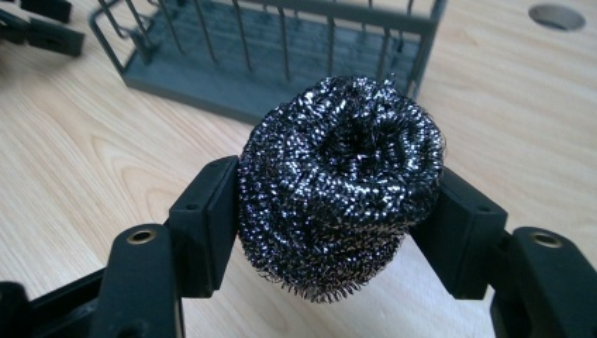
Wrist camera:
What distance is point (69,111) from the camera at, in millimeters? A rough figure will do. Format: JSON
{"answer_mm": 252}
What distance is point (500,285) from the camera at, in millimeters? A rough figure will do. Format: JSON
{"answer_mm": 68}
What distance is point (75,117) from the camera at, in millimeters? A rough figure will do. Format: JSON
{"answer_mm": 248}
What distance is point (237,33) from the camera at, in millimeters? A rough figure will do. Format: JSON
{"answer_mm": 250}
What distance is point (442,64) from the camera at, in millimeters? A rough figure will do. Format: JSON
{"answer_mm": 267}
